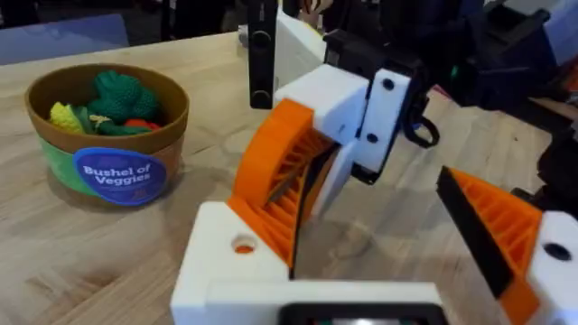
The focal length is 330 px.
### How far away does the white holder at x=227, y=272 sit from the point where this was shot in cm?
9.6

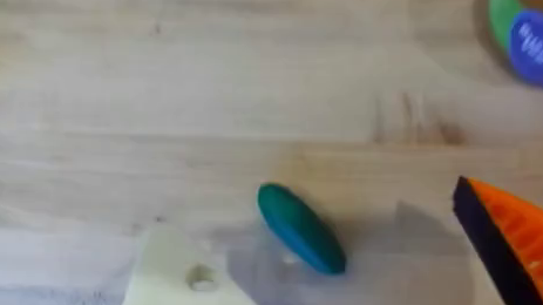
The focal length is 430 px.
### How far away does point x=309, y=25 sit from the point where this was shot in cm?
39.3

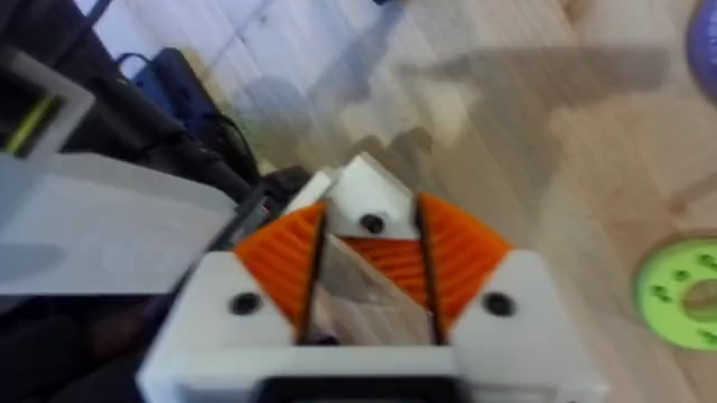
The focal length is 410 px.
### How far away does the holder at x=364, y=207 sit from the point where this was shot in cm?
19.7

